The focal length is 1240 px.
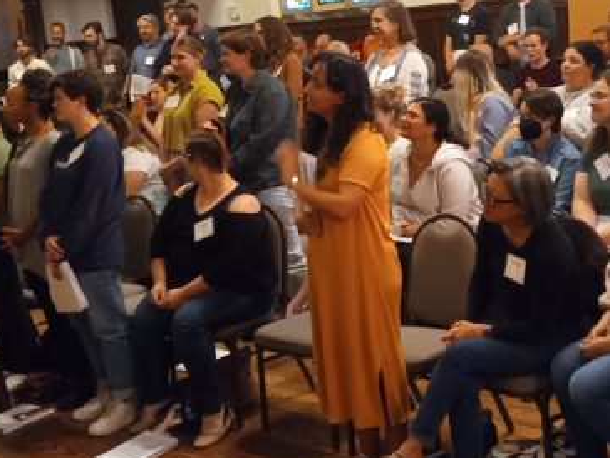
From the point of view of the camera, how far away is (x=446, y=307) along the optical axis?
174 inches

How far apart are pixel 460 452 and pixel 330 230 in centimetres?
82

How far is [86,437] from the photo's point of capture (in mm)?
5306

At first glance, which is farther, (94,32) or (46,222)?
(94,32)

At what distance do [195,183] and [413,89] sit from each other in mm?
2218

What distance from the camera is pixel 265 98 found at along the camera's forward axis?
5.64 meters

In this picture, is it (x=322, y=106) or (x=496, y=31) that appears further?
(x=496, y=31)

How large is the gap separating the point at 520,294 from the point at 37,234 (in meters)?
2.40

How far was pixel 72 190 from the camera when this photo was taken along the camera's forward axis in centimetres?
504

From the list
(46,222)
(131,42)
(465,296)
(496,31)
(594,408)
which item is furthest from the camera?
(131,42)

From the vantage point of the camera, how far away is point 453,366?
3836mm

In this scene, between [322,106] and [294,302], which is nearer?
[322,106]

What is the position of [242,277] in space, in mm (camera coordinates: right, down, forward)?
(-245, 190, 4873)

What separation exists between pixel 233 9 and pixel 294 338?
1140 cm

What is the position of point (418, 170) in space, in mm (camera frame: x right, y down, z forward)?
(472, -245, 5154)

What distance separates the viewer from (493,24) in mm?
12378

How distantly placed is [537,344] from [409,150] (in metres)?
1.58

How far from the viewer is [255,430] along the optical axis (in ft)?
16.6

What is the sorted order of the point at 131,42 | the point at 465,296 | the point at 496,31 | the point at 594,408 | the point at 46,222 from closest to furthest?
the point at 594,408 < the point at 465,296 < the point at 46,222 < the point at 496,31 < the point at 131,42

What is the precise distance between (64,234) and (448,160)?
1584 mm

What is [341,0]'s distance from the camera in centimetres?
1439

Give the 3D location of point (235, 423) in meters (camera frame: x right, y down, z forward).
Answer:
(-0.29, 0.80, 5.15)

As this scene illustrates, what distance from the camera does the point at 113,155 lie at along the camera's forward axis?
199 inches
